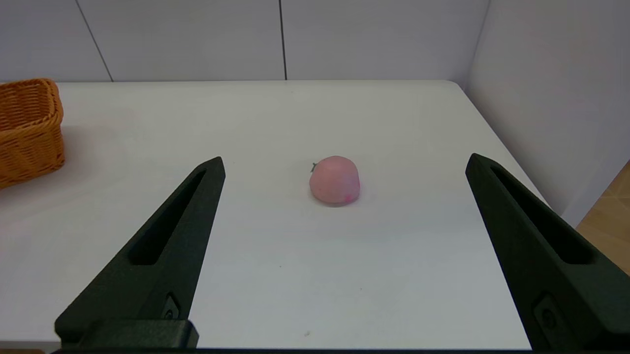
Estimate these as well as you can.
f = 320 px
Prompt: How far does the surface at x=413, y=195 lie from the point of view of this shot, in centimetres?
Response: 41.8 centimetres

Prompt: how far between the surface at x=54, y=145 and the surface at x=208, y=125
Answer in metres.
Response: 0.226 metres

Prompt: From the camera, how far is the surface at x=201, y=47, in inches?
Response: 26.9 inches

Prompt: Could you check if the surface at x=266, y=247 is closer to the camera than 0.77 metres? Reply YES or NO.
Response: YES

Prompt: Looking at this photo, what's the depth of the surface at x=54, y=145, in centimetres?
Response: 45.2 centimetres

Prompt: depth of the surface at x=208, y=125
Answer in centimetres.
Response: 57.9 centimetres

